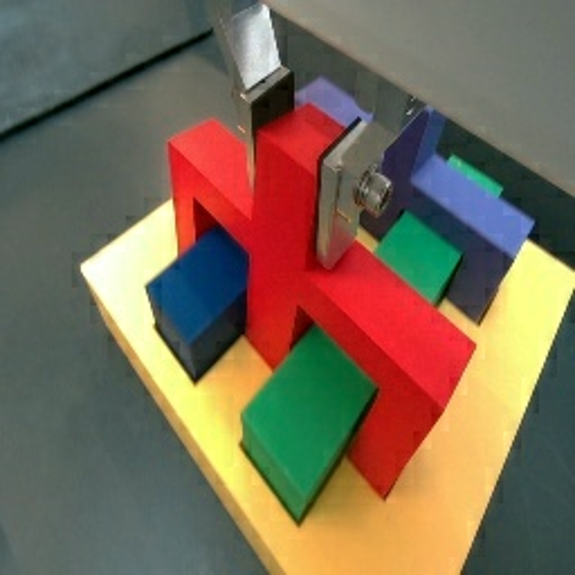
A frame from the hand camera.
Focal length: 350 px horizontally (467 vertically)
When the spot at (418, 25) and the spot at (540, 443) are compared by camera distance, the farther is the spot at (540, 443).
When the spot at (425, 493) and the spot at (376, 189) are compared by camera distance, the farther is the spot at (425, 493).
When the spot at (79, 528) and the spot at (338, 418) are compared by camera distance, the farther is the spot at (79, 528).
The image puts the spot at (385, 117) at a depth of 0.100 metres.
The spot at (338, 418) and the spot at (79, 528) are 0.159 metres apart.
